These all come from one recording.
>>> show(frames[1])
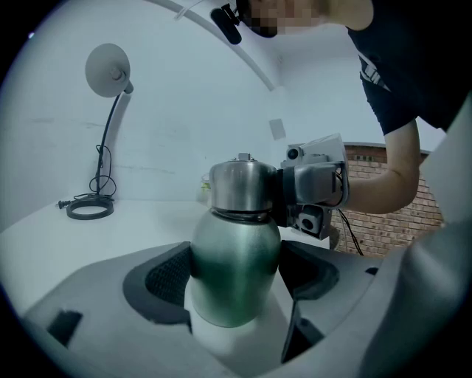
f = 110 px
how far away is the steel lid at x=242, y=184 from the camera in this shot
I'd estimate 7.4 cm.
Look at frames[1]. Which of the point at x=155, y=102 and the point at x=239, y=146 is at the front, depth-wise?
The point at x=155, y=102, it seems.
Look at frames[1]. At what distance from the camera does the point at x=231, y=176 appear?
Close to 7.5 cm.
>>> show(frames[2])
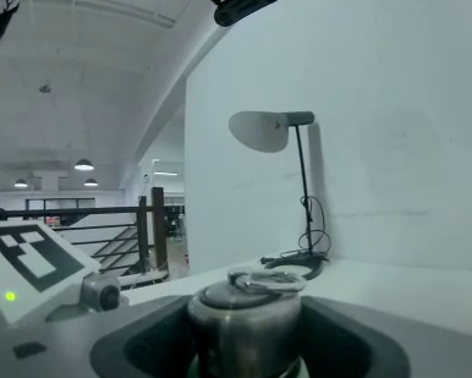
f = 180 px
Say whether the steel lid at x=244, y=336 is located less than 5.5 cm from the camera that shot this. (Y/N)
N.
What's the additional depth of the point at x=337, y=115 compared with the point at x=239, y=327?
Roughly 45.7 cm.
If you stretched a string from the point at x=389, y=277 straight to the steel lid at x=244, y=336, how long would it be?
Roughly 44.6 cm.
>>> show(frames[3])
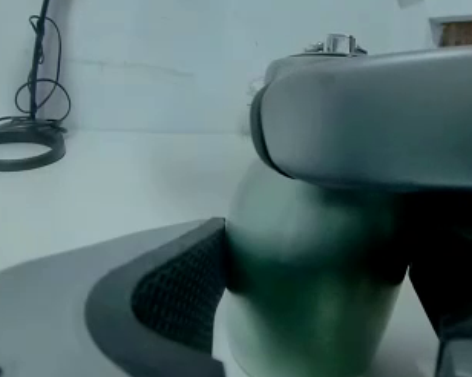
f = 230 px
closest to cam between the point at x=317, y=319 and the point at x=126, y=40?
The point at x=317, y=319 sits closer.
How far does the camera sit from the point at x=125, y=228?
Roughly 58.1 cm from the viewpoint.
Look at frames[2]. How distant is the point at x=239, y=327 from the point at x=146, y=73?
Looks like 435.4 cm.
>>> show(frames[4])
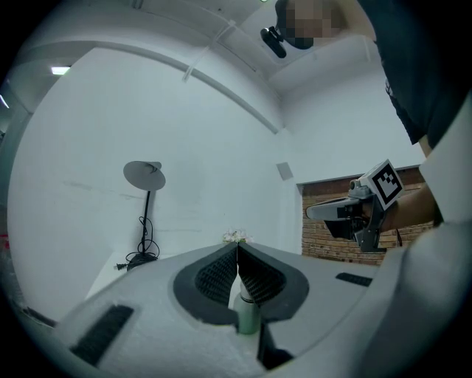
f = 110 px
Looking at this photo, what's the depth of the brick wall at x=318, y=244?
The brick wall at x=318, y=244 sits about 103.9 cm away.
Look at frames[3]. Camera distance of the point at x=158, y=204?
It's roughly 60.0 cm from the lens.
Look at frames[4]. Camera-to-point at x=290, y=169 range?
Roughly 126.4 cm.
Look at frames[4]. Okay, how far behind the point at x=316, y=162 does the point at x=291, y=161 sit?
23.2 cm, approximately.
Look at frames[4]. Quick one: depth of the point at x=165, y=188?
About 54.9 cm from the camera.
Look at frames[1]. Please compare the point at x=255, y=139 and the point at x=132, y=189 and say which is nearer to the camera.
Should be the point at x=132, y=189.
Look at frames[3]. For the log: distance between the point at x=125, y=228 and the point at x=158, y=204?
It comes to 9.8 cm.
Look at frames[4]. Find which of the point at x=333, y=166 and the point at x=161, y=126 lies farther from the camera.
The point at x=333, y=166 is further.
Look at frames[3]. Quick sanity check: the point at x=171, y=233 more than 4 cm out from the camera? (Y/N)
Y.
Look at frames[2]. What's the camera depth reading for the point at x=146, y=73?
Looks like 324.3 cm.
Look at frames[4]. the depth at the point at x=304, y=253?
Its depth is about 113.2 cm.
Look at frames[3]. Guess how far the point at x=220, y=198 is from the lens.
Close to 67.3 cm.
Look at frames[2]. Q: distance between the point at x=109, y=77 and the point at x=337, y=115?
roughly 434.3 cm
